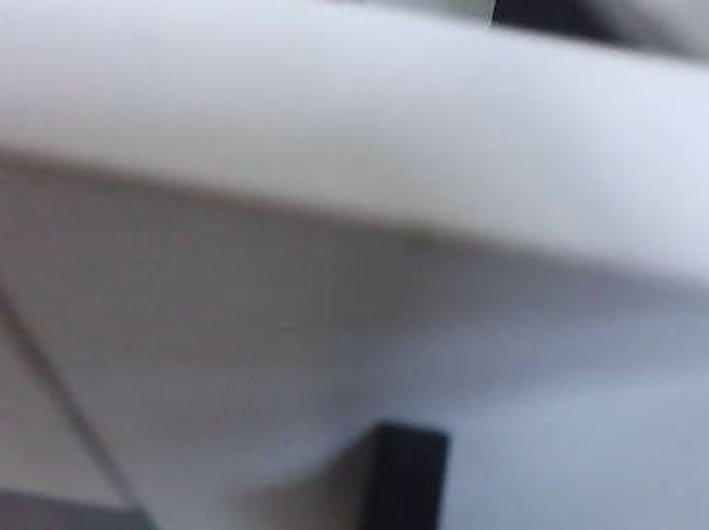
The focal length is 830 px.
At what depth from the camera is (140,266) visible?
64mm

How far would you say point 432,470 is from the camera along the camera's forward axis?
0.07 metres

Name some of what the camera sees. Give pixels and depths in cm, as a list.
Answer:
- handle [403, 507]: 7.4 cm

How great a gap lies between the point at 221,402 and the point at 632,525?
0.160ft

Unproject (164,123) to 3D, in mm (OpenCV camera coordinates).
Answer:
(-13, -9, 58)

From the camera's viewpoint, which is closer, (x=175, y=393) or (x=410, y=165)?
(x=410, y=165)

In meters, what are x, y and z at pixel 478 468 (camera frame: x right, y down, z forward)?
(0.012, 0.021, 0.083)

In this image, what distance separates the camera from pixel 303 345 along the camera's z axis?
0.07m

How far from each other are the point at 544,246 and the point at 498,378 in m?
0.02

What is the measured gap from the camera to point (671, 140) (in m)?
0.06

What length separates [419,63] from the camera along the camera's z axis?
0.06 meters

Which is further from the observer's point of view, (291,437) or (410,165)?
(291,437)

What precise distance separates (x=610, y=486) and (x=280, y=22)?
56mm

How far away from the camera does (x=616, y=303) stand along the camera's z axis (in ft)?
0.20

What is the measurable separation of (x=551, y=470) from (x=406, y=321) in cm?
2.9

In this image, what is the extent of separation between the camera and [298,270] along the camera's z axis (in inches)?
2.39

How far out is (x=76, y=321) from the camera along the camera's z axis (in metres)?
0.07
